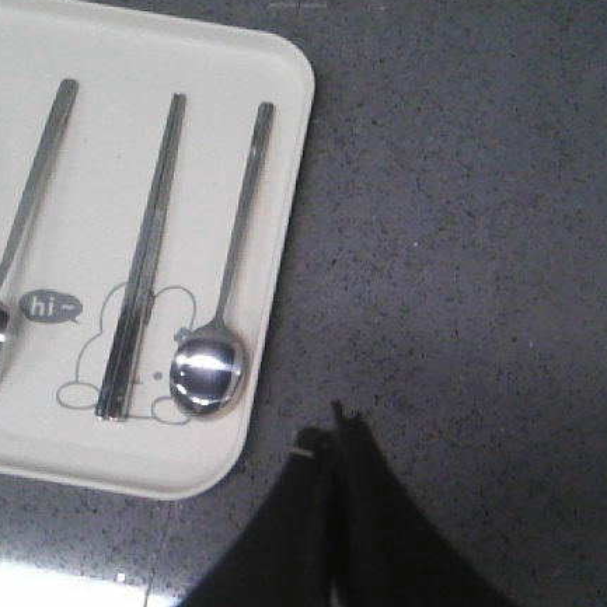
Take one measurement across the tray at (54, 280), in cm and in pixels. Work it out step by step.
Actual size ≈ 26.3 cm
Opposite edges: (22, 474), (100, 6)
Size in pixels = √((100 − 22)² + (474 − 6)²) = 474 px
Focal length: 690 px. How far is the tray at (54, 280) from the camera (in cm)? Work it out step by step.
Distance from the camera = focal length × actual size / size in pixels = 690 × 26.3 / 474 = 38.3 cm
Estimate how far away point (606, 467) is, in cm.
34.7
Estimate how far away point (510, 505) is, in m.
0.339
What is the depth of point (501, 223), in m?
0.385
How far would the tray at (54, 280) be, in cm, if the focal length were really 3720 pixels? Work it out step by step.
Distance from the camera = focal length × actual size / size in pixels = 3720 × 26.3 / 474 = 206.4 cm
